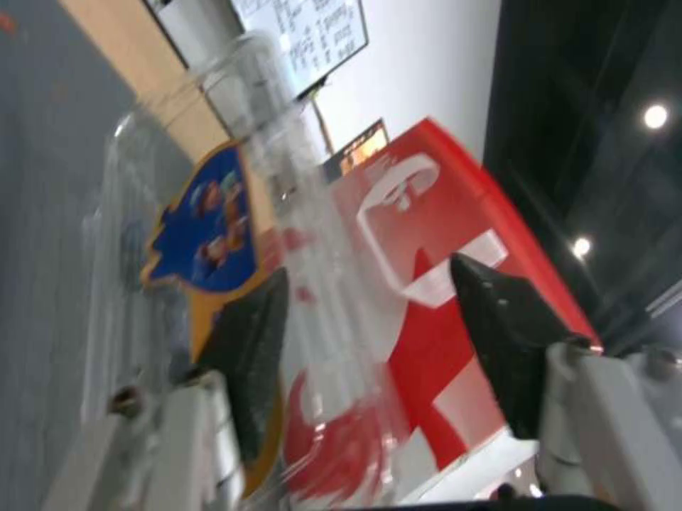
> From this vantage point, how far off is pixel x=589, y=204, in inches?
Maybe 171.7 in.
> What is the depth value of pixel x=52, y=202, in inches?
Looks like 7.3 in.
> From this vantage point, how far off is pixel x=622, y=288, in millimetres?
I'd estimate 4140 mm.
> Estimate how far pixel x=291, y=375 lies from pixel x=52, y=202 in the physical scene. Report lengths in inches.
9.0 in or so.
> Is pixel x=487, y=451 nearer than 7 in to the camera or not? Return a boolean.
False
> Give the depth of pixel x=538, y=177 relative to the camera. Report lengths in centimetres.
The depth is 503.3 cm.
